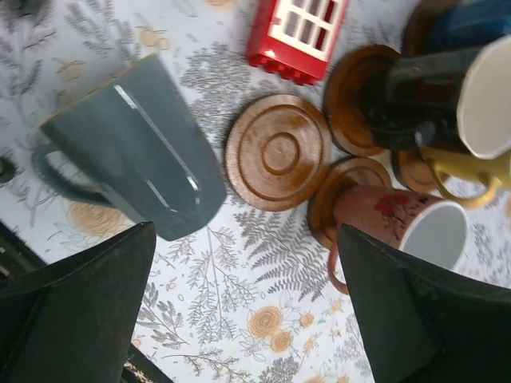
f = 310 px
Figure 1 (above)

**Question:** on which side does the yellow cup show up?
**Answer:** right

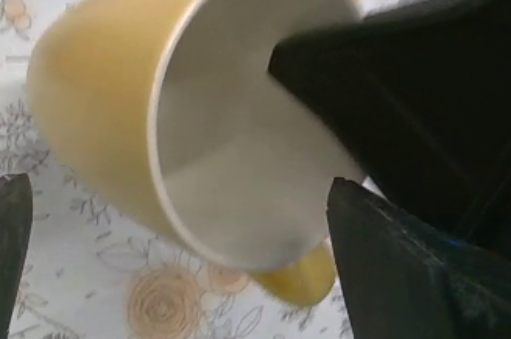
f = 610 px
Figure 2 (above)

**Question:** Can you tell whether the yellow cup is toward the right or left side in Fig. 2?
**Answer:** left

